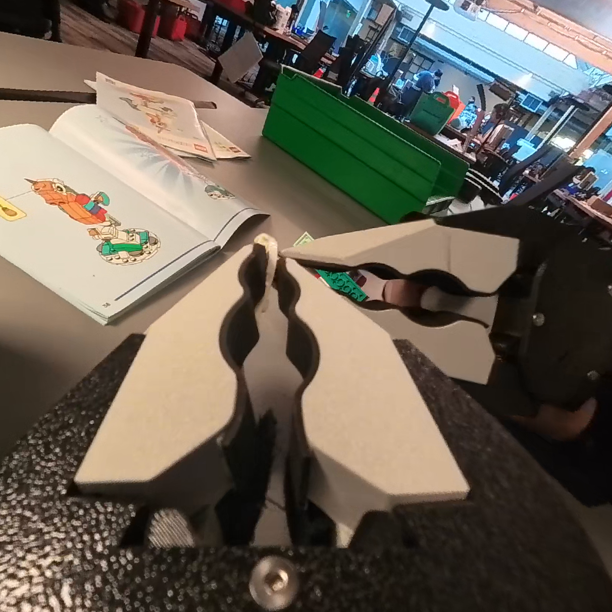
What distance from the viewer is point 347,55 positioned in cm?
404.7

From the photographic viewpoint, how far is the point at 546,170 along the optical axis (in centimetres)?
462.9

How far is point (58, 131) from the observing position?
308mm

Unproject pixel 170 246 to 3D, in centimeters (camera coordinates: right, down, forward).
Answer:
(-9.2, -4.0, 26.4)

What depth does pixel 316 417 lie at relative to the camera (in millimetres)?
77

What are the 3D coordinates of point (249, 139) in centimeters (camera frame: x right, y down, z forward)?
(-8.7, -24.8, 59.3)

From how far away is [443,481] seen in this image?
68 mm

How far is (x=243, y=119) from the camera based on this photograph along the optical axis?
26.40 inches

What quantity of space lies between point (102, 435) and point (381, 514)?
0.158 feet

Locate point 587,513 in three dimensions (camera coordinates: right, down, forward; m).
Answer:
(0.187, 0.140, 0.297)

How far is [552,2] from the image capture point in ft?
16.82

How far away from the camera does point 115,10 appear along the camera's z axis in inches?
184.35

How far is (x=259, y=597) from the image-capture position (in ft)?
0.16
